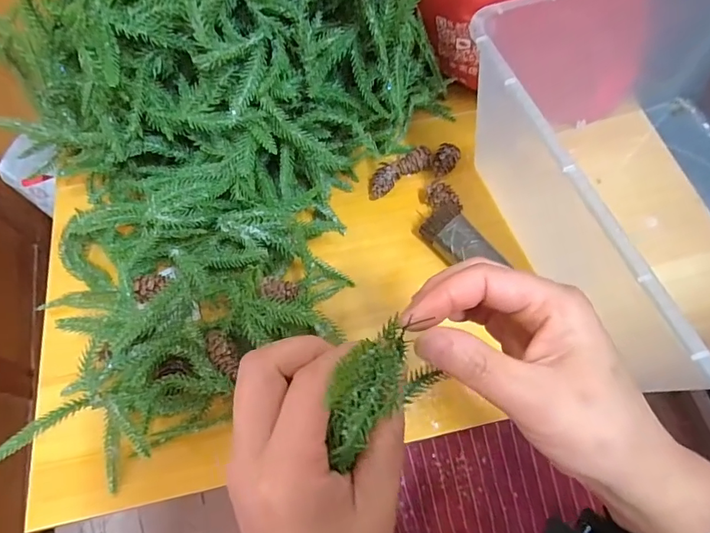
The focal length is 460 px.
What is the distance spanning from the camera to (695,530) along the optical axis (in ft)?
0.609

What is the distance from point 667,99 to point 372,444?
50.1 centimetres

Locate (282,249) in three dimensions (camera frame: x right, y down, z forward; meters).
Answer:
(-0.056, -0.013, 0.355)

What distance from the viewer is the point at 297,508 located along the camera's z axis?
0.156 meters

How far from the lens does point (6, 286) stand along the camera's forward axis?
731 mm

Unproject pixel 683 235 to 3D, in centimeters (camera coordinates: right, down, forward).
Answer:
(29.1, -2.8, 40.7)

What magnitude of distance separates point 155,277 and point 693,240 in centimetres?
45.6

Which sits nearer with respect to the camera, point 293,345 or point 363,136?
point 293,345

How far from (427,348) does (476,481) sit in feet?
0.836

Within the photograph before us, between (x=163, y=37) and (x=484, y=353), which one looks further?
(x=163, y=37)

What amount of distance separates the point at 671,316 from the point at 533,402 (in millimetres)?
109

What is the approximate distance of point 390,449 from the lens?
18.0 centimetres

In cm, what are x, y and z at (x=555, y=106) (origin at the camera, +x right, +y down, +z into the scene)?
(19.4, -15.5, 44.4)

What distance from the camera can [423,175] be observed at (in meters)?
0.442

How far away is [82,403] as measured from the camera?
12.77 inches

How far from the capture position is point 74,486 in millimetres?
335

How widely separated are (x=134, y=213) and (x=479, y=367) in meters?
0.320

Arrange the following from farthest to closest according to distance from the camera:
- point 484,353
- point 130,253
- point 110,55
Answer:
point 130,253 → point 110,55 → point 484,353

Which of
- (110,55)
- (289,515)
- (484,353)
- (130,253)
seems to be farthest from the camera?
(130,253)

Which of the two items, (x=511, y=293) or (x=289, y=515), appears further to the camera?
(x=511, y=293)

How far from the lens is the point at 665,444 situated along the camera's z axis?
18.6 cm

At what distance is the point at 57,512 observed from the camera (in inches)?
12.89

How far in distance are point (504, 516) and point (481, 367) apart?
0.837 ft
